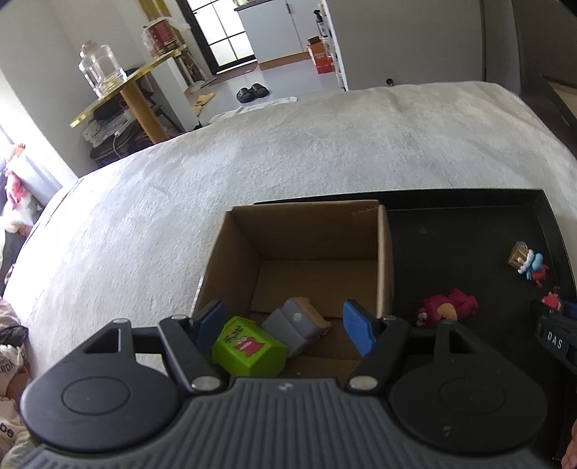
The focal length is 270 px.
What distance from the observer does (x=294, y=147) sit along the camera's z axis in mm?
502

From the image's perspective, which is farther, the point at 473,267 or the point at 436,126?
the point at 436,126

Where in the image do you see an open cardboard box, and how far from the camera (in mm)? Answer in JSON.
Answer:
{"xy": [383, 252], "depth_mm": 193}

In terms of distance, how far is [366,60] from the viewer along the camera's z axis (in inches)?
47.82

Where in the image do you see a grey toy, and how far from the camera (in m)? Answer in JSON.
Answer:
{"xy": [295, 325], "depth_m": 0.233}

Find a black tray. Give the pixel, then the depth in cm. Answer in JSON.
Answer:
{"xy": [468, 231], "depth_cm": 27.2}

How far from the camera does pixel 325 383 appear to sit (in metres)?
0.061

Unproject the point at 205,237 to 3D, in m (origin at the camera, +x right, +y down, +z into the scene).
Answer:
(-0.123, -0.003, 0.405)

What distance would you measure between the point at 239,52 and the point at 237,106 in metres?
1.382

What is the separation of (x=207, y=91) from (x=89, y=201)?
88.44 inches

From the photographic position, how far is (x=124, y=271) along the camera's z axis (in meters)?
0.427

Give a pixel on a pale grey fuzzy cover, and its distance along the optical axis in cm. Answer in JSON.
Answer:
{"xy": [252, 162], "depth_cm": 50.7}

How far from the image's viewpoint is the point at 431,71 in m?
1.178

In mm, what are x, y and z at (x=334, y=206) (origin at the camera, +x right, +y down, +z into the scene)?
(43, -29, 233)

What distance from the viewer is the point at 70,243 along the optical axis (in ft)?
1.966

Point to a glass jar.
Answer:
[101, 68]

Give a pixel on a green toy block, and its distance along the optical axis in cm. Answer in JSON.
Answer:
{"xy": [248, 346], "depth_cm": 20.5}

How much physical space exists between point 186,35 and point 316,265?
3.355 metres

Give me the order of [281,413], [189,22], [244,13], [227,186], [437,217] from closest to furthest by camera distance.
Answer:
[281,413]
[437,217]
[227,186]
[244,13]
[189,22]

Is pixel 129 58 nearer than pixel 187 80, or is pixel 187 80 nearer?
pixel 129 58

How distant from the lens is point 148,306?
1.178 ft

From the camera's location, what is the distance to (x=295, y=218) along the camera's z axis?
0.842 ft

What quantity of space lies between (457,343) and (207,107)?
248.5cm
